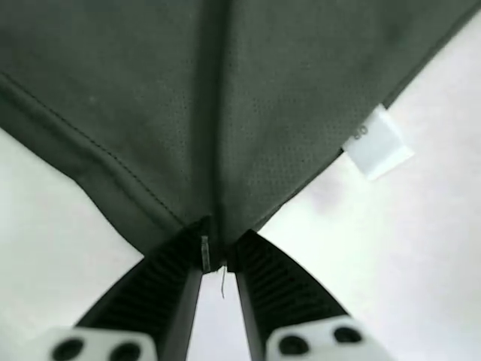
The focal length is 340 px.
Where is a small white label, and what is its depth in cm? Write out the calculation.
Position in the image: (376, 148)
Edges: (361, 124), (391, 169)
Size in the image = √((391 - 361)² + (169 - 124)²) = 54 px
Actual size ≈ 2.1 cm
Distance = focal length × actual size / size in the image = 340 × 2.1 / 54 = 13.2 cm
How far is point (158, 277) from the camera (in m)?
0.10
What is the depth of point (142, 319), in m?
0.08
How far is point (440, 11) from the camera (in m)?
0.11
